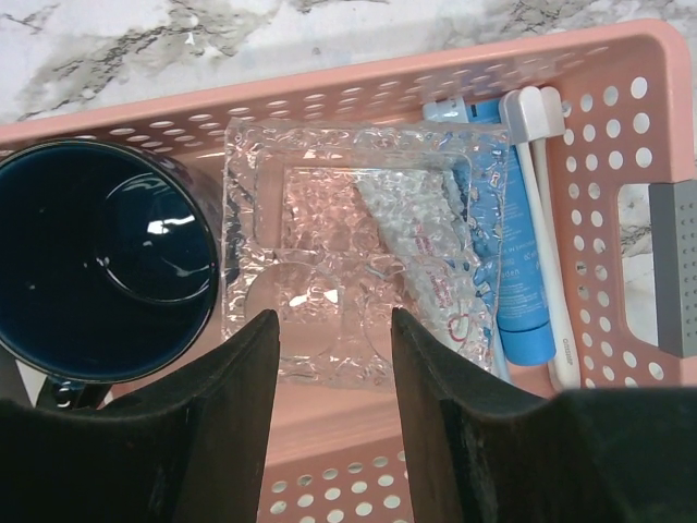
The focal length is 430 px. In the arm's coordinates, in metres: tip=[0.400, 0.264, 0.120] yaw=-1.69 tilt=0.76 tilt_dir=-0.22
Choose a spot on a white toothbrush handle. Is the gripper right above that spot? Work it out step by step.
White toothbrush handle: pixel (567, 369)
Spot straight below the gripper: (326, 281)
Error right in the picture ≈ 0.145 m
Error up in the picture ≈ -0.058 m
Picture right, in the arm's axes = (cos(yaw), sin(yaw)) = (cos(-1.69), sin(-1.69)) = (-0.119, -0.993)
Picture up, in the arm's axes = (-sin(yaw), cos(yaw)) = (0.993, -0.119)
Move = error right * picture right + error up * picture up = 0.145 * (-0.119, -0.993) + (-0.058) * (0.993, -0.119) = (-0.075, -0.137) m
New position = tip + move = (0.400, 0.264) + (-0.075, -0.137) = (0.325, 0.127) m
Distance to move = sqrt((-0.075)^2 + (-0.137)^2) = 0.156 m
Lined up (within 0.02 m)? 0.156 >= 0.02, so no
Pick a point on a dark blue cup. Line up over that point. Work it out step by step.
Dark blue cup: pixel (110, 228)
Spot straight below the gripper: (326, 281)
Error right in the picture ≈ -0.113 m
Error up in the picture ≈ 0.033 m
Picture right, in the arm's axes = (cos(yaw), sin(yaw)) = (cos(-1.69), sin(-1.69)) = (-0.119, -0.993)
Picture up, in the arm's axes = (-sin(yaw), cos(yaw)) = (0.993, -0.119)
Move = error right * picture right + error up * picture up = -0.113 * (-0.119, -0.993) + 0.033 * (0.993, -0.119) = (0.046, 0.108) m
New position = tip + move = (0.400, 0.264) + (0.046, 0.108) = (0.446, 0.372) m
Distance to move = sqrt(0.046^2 + 0.108^2) = 0.117 m
Lined up already (within 0.02 m)? 0.117 >= 0.02, so no
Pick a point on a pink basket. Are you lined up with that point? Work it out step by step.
Pink basket: pixel (334, 467)
Spot straight below the gripper: (326, 281)
Error right in the picture ≈ 0.002 m
Error up in the picture ≈ -0.112 m
Picture right, in the arm's axes = (cos(yaw), sin(yaw)) = (cos(-1.69), sin(-1.69)) = (-0.119, -0.993)
Picture up, in the arm's axes = (-sin(yaw), cos(yaw)) = (0.993, -0.119)
Move = error right * picture right + error up * picture up = 0.002 * (-0.119, -0.993) + (-0.112) * (0.993, -0.119) = (-0.111, 0.011) m
New position = tip + move = (0.400, 0.264) + (-0.111, 0.011) = (0.289, 0.275) m
Distance to move = sqrt((-0.111)^2 + 0.011^2) = 0.112 m
Lined up (within 0.02 m)? 0.112 >= 0.02, so no
